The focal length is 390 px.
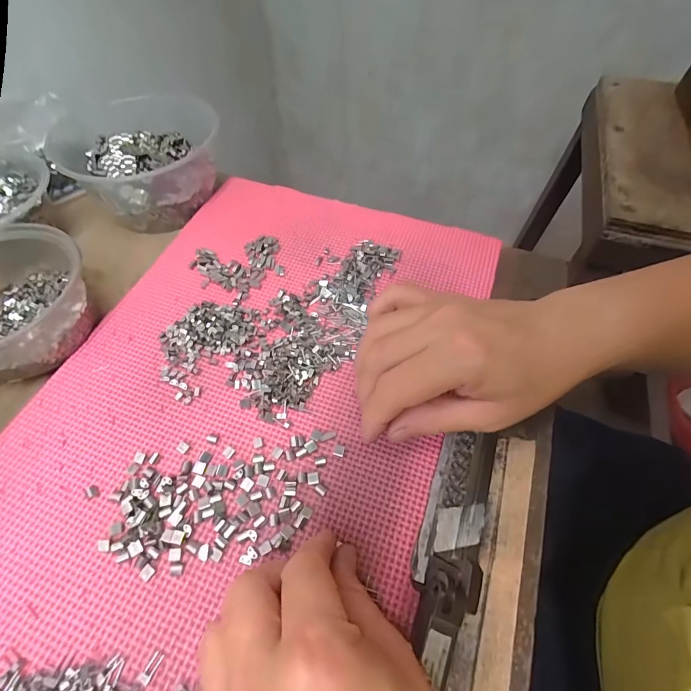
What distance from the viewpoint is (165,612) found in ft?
0.65

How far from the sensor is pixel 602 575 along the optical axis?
1.270ft

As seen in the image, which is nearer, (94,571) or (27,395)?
(94,571)

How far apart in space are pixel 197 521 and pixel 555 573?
374mm

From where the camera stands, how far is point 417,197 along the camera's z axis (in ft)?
3.73

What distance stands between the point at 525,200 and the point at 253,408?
3.593 feet

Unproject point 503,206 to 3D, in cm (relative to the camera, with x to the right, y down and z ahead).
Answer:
(44.8, -39.5, 111.5)

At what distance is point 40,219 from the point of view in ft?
1.08

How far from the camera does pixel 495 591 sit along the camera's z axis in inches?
8.36

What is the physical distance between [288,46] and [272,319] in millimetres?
829

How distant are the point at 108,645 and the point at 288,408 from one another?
0.15m

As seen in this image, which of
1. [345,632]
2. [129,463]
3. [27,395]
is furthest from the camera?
[27,395]

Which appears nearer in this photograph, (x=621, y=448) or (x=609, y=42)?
(x=621, y=448)

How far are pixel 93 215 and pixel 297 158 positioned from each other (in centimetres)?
81.1

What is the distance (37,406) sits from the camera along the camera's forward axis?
26.2 cm

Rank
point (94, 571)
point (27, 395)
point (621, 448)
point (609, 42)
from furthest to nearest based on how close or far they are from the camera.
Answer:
point (609, 42) > point (621, 448) > point (27, 395) > point (94, 571)

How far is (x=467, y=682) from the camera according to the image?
7.48 inches

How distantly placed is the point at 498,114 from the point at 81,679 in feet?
3.42

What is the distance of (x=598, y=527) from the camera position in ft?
1.30

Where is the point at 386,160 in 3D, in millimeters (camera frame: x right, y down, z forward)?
(108, -485, 1027)

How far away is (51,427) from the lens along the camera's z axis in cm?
25.3

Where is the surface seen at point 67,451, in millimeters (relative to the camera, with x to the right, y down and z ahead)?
(-173, 66, 244)

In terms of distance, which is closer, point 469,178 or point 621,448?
point 621,448
